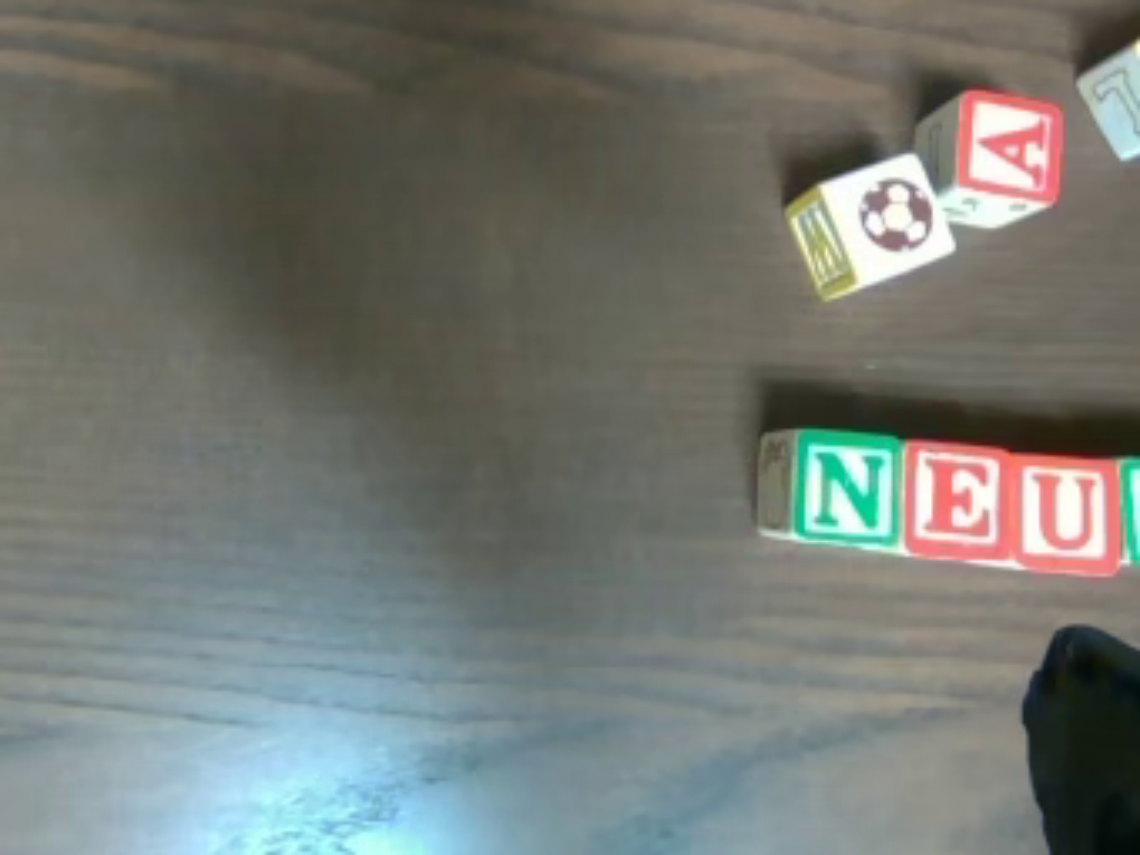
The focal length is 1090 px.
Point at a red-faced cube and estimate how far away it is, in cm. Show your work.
Location: (994, 135)
Endpoints: (989, 92), (989, 226)
Span in the image = 226 - 92 = 134 px
Actual span: about 3.8 cm
Depth = focal length * actual span / span in the image = 1090 * 3.8 / 134 = 30.9 cm
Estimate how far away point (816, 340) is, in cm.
32.3
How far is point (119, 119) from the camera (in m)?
0.32
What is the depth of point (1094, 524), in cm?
28.8
